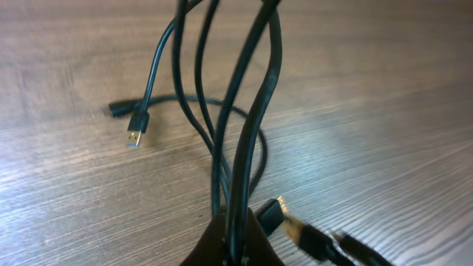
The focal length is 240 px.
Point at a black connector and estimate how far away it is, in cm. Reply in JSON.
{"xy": [140, 117], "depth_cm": 22.3}
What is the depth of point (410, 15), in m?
0.469
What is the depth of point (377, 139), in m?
0.363
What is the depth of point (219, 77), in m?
0.282
